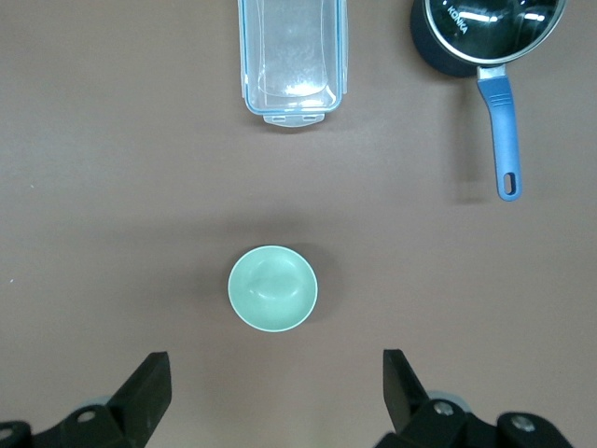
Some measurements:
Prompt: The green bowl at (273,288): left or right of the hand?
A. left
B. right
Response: A

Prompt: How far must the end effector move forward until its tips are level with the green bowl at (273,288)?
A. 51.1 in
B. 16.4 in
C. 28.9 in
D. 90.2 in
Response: B

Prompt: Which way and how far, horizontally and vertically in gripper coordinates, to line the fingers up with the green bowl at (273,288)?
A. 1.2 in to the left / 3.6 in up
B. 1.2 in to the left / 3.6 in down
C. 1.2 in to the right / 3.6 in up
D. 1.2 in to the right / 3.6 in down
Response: B

